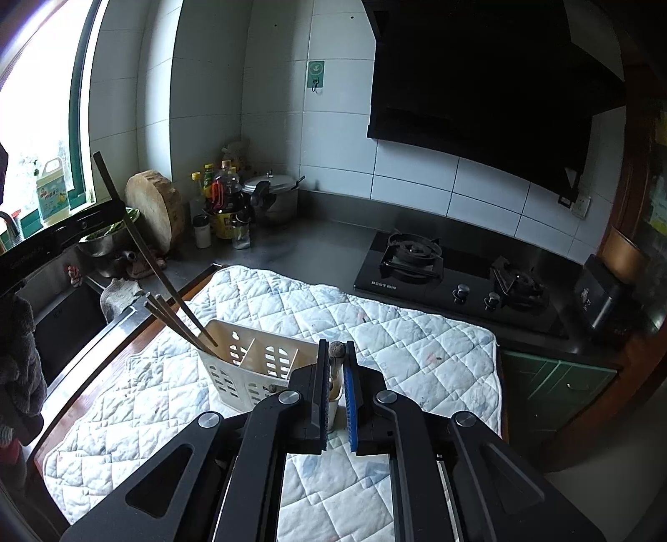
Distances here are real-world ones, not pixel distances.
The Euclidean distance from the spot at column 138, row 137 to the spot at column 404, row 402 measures 1.218 metres.
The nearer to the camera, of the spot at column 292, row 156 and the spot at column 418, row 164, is the spot at column 418, row 164.
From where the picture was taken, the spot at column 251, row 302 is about 0.581 metres away.
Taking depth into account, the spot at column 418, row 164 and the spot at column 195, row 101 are 0.911 metres apart.
